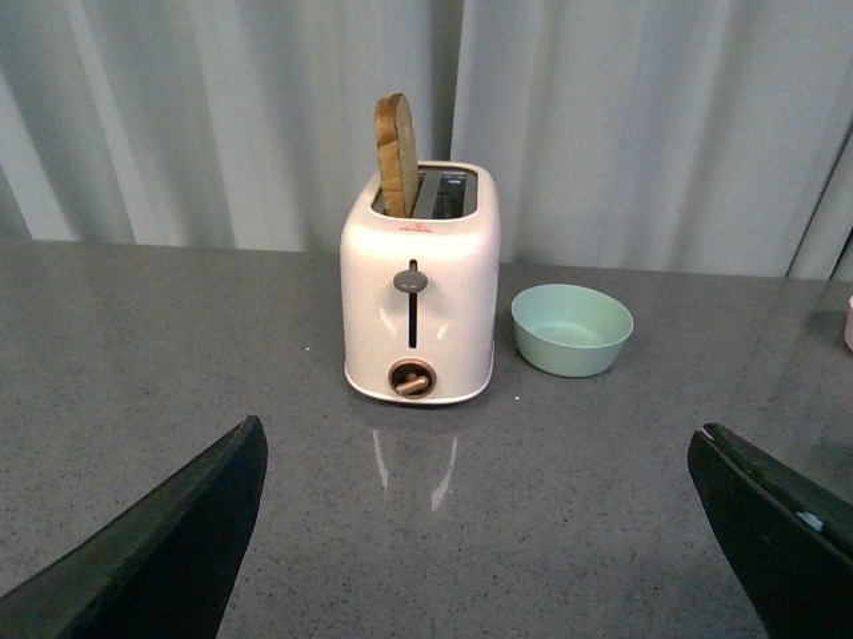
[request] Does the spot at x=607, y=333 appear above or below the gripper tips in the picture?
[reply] above
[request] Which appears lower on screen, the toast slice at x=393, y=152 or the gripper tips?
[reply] the gripper tips
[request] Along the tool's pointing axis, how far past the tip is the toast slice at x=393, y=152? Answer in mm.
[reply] 361
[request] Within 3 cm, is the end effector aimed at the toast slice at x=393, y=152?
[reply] no
